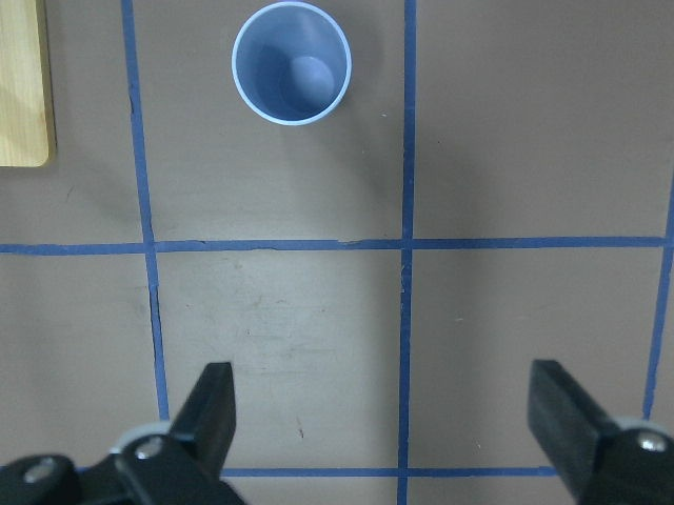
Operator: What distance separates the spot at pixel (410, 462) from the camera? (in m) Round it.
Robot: about 0.50 meters
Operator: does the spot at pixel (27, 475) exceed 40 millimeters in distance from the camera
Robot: yep
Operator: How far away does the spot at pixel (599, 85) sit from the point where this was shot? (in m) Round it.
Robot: about 0.42 meters
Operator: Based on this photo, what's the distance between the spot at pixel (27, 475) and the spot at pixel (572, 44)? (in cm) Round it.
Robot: about 46 centimeters
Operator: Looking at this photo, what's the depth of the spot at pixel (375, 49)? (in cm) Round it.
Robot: about 42 centimeters
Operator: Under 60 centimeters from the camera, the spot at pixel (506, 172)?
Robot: yep
